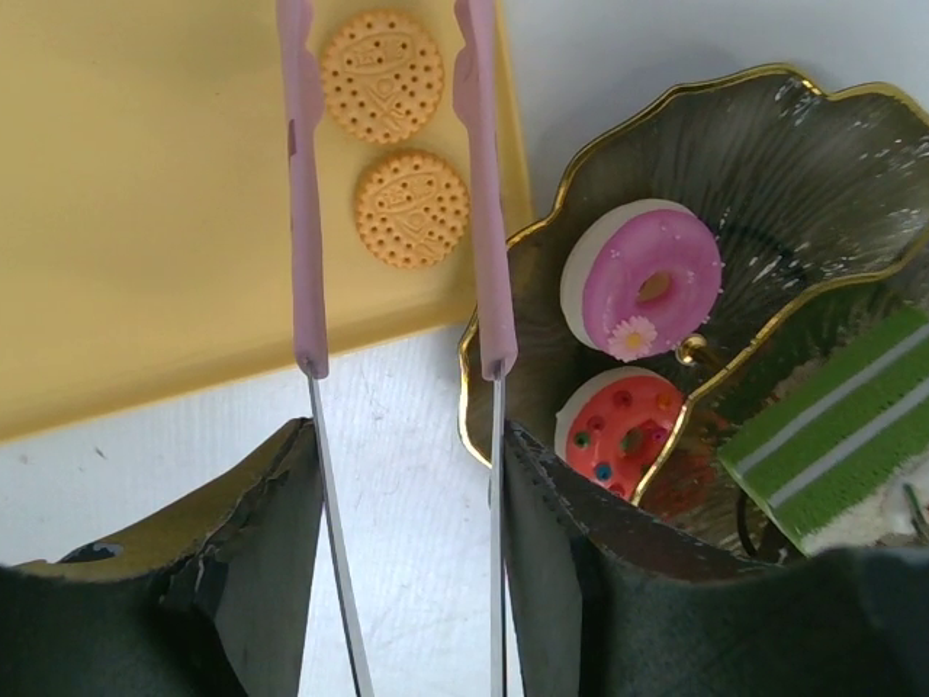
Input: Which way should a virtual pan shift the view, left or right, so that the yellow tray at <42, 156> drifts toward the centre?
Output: left
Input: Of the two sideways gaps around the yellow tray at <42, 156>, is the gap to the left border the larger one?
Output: no
